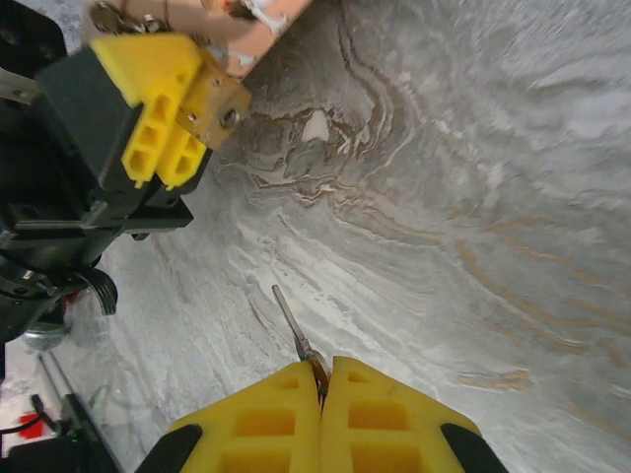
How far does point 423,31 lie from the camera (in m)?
0.169

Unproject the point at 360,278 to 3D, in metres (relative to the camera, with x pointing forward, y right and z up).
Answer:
(0.176, 0.020, -0.019)

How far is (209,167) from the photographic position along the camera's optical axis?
0.294 m

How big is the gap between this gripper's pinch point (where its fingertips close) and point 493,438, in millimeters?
75

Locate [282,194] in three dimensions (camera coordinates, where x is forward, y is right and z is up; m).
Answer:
(0.226, -0.020, 0.025)

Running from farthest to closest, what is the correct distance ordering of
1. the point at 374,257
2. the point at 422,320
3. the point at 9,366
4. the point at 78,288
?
1. the point at 9,366
2. the point at 78,288
3. the point at 374,257
4. the point at 422,320

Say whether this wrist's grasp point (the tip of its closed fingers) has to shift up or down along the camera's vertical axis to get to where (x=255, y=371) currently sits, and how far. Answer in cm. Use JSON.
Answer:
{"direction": "down", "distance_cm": 4.3}

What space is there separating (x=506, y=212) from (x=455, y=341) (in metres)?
0.050

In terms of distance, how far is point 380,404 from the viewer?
7.1 centimetres

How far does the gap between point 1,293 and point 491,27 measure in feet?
0.826

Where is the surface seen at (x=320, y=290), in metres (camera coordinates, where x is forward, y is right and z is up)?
(0.193, 0.002, -0.027)

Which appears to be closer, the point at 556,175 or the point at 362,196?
the point at 556,175

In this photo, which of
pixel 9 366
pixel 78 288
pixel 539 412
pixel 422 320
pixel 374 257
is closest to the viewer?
pixel 539 412

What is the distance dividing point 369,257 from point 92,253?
0.459 ft

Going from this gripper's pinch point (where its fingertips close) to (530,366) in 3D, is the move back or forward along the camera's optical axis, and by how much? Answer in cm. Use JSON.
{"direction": "forward", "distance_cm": 2.9}

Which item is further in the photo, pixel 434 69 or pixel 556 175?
pixel 434 69

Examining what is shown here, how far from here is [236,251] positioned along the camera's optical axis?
0.827ft

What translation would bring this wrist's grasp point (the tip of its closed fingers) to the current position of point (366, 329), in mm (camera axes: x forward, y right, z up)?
(77, 21, -6)

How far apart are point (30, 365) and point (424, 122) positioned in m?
0.737

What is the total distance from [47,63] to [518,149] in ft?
0.753

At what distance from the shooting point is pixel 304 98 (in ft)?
0.730

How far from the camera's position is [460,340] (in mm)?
140

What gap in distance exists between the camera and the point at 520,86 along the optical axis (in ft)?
0.447

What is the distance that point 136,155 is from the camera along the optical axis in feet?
0.537

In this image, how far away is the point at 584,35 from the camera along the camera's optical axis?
4.88 inches
